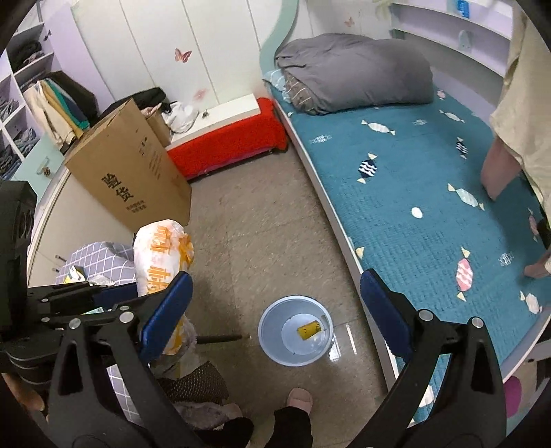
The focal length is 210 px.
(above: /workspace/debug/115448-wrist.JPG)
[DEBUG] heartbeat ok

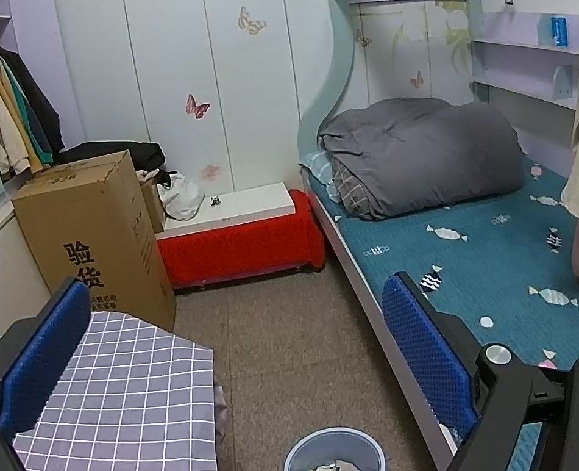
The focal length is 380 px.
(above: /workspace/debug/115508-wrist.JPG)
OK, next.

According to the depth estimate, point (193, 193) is 1843 millimeters from the camera.
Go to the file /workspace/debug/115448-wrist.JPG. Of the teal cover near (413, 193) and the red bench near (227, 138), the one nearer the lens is the teal cover.
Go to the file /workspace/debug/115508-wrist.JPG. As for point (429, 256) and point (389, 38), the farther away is point (389, 38).
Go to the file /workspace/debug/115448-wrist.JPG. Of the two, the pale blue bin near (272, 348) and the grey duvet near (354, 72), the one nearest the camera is the pale blue bin.
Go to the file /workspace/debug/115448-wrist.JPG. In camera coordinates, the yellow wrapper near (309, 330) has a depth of 774 millimeters.
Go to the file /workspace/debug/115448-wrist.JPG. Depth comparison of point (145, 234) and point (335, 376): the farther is point (335, 376).
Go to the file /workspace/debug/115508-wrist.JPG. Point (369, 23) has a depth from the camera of 1716 millimeters.
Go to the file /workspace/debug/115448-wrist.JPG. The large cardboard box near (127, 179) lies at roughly 933 millimeters from the camera.
